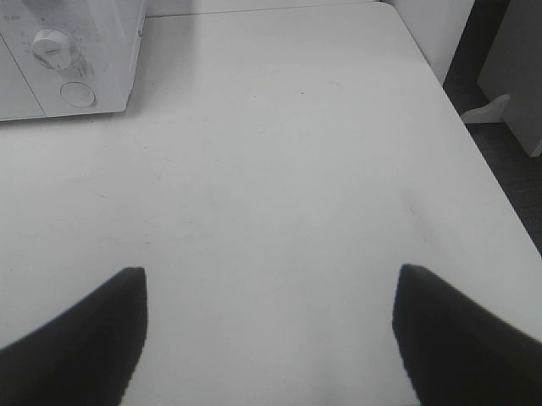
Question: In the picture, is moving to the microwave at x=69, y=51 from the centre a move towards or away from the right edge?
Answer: away from

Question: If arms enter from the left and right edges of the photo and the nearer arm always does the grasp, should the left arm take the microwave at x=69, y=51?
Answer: yes

